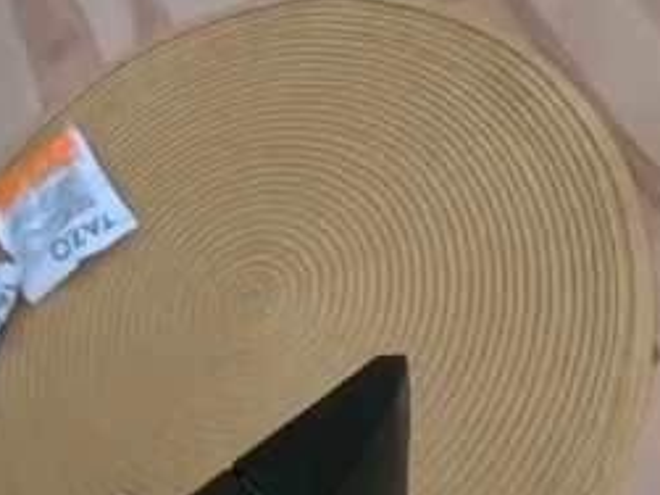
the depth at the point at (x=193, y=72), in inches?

19.3in

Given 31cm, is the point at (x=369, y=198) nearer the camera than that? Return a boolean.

false

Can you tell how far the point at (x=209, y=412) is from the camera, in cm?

39.4cm

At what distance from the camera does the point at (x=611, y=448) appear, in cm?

32.5cm

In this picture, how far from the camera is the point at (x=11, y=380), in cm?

44.0cm

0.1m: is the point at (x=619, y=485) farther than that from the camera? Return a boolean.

true

